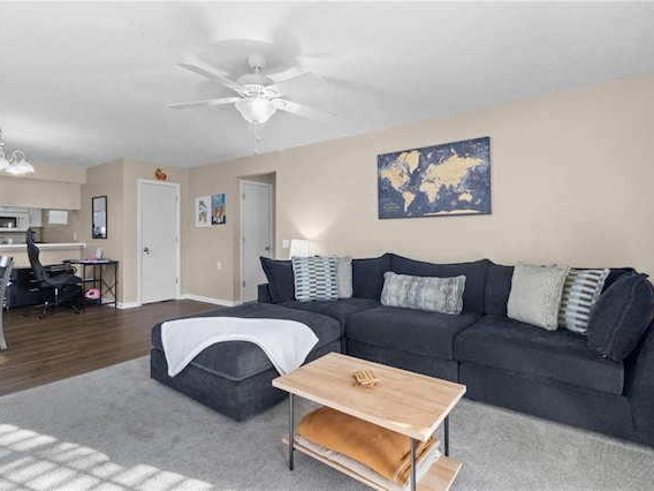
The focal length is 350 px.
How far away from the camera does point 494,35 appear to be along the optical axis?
2.14 metres

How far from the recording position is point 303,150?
4.72 meters

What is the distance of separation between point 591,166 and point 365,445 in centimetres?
280

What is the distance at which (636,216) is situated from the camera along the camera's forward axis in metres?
2.69

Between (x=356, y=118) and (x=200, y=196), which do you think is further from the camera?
(x=200, y=196)

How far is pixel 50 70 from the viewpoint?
258 centimetres

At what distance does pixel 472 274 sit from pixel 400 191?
121 cm

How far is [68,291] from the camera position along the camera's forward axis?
5.60 m

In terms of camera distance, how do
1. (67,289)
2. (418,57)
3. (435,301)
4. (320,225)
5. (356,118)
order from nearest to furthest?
(418,57), (435,301), (356,118), (320,225), (67,289)

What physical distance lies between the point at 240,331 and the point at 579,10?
8.99 ft

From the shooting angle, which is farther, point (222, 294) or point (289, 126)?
point (222, 294)

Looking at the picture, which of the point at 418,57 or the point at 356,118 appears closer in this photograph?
the point at 418,57

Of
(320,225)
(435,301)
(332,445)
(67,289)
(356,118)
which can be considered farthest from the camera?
(67,289)

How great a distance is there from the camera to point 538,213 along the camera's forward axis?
310 centimetres

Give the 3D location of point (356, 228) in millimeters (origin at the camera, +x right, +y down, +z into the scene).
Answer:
(353, -200, 4253)

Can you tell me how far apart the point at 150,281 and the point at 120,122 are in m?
2.96

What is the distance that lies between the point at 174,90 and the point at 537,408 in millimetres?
3506

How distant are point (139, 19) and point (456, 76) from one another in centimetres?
215

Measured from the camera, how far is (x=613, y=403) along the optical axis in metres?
1.94

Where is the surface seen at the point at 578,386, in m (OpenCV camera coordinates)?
(1.45, 0.81, 2.04)

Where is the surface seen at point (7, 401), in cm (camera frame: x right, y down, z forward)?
(-218, 107, 243)

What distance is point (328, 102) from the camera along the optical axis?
3205 millimetres

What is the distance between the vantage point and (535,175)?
3101 millimetres
